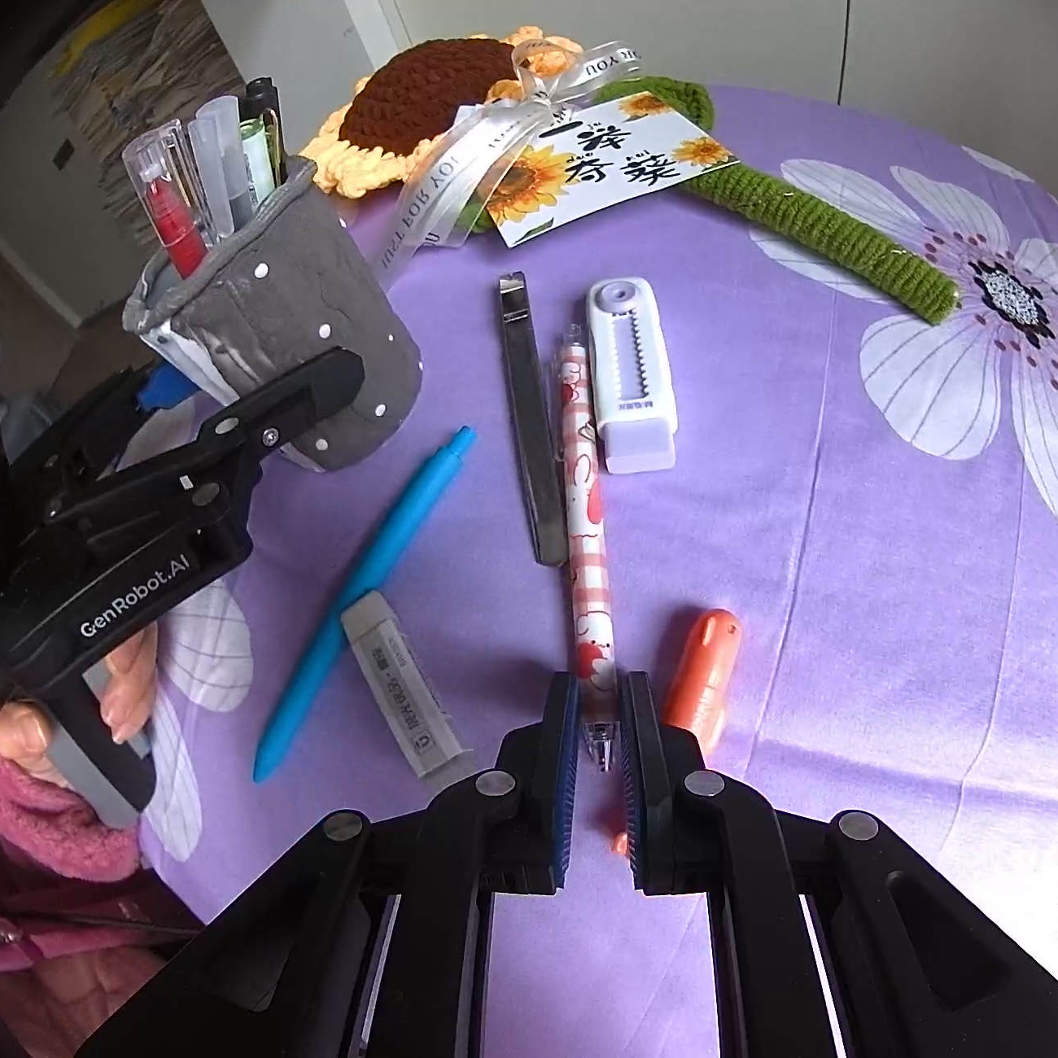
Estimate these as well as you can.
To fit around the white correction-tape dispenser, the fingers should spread 0.024 m.
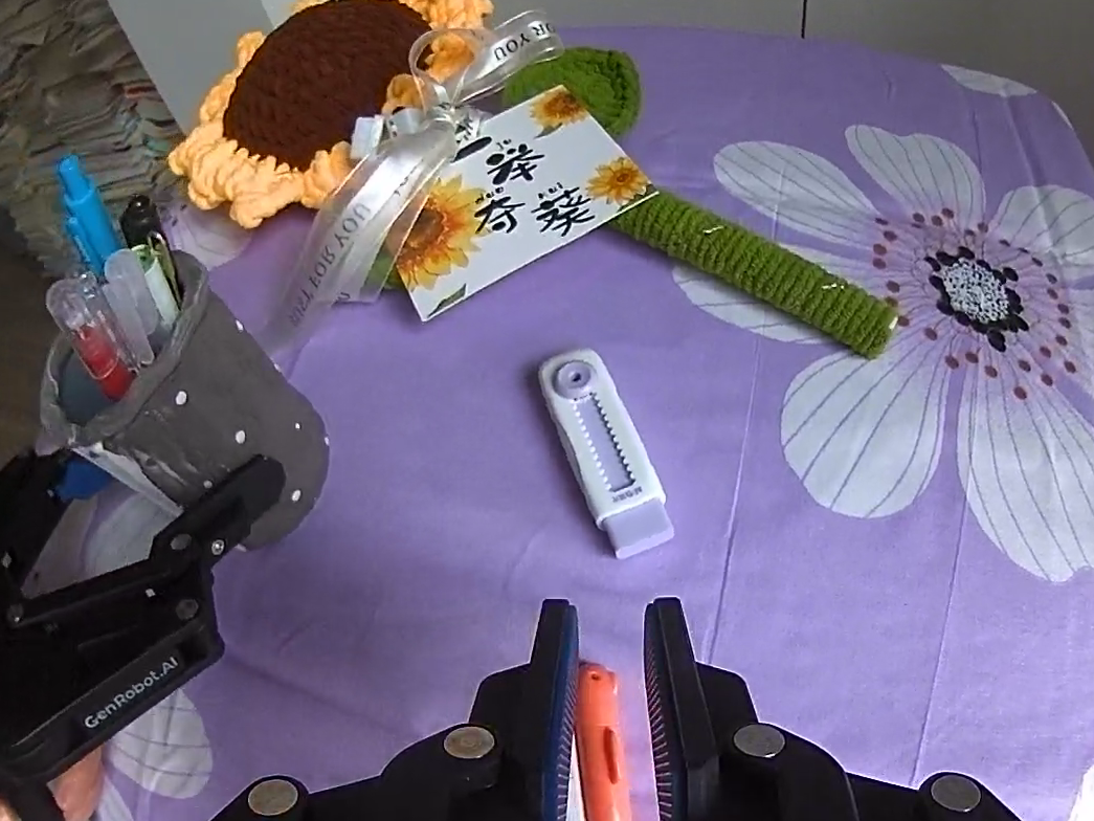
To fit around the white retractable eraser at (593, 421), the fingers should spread 0.024 m.
